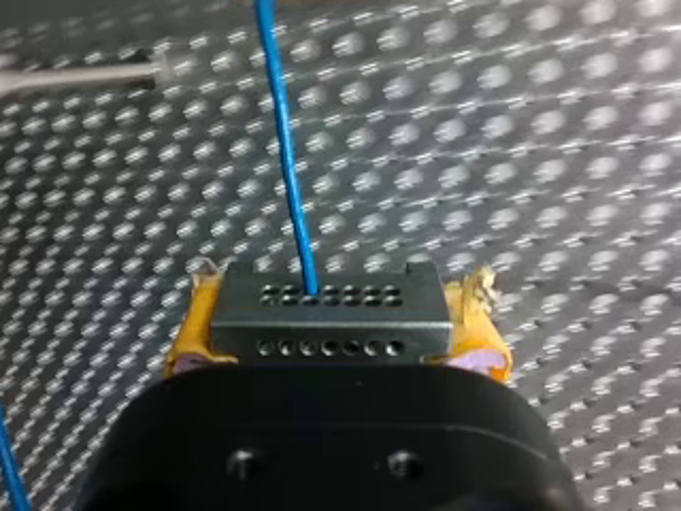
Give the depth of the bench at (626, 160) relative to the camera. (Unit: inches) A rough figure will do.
Around 10 inches.
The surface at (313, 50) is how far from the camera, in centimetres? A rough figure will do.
Around 28 centimetres.
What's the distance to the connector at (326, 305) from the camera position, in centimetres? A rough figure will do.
Around 12 centimetres.
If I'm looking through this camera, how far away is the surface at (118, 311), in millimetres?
Around 364 millimetres.
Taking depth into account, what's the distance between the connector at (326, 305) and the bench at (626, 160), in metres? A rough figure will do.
Around 0.19 metres.
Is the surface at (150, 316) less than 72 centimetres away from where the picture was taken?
Yes.
